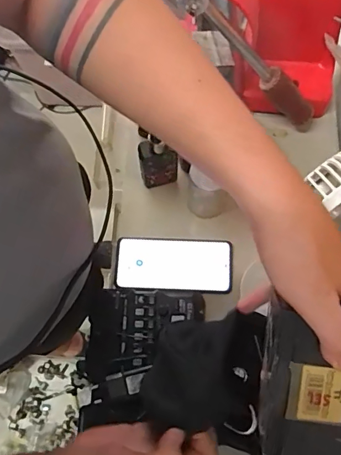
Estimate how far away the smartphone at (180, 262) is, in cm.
60.0
